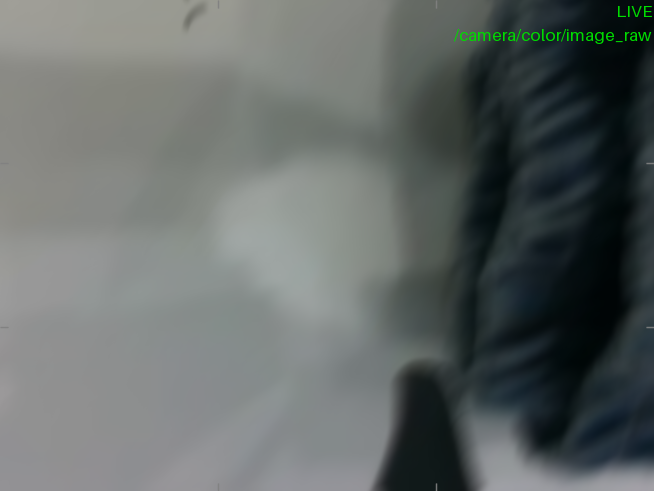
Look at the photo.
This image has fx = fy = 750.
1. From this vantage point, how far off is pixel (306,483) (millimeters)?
Roughly 160 mm.
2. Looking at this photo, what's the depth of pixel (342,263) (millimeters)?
Roughly 164 mm.
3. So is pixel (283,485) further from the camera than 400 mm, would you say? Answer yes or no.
No.
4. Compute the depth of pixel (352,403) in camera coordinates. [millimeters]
Roughly 163 mm.
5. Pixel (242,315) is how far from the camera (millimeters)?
Roughly 158 mm.
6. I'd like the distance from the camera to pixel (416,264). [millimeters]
Roughly 168 mm.
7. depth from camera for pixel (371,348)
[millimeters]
Roughly 164 mm.
